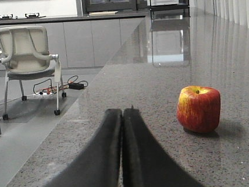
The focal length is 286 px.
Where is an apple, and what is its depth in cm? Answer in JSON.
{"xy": [199, 109], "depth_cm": 41.8}
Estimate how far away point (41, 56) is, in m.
2.662
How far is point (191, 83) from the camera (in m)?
0.692
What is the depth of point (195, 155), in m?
0.378
